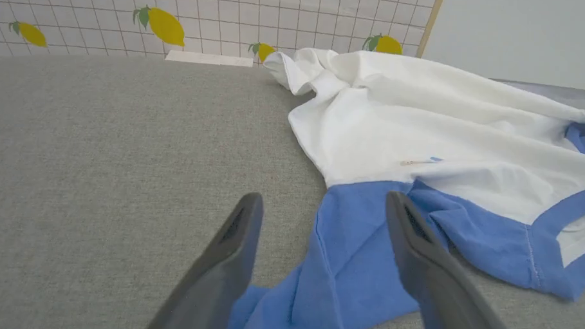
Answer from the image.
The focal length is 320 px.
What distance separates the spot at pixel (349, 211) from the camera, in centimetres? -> It's 19.5 cm away.
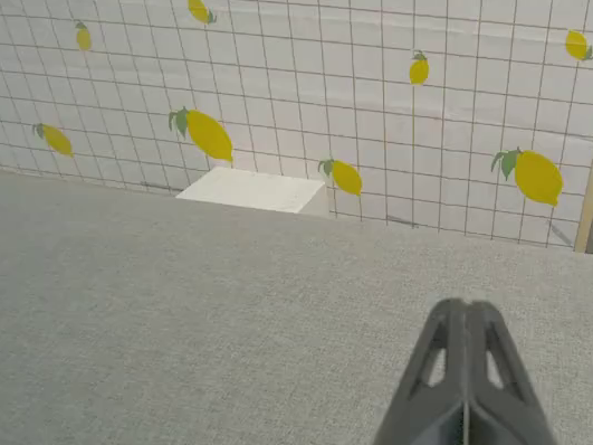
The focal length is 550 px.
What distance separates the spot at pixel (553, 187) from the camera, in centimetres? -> It's 82.9 cm away.
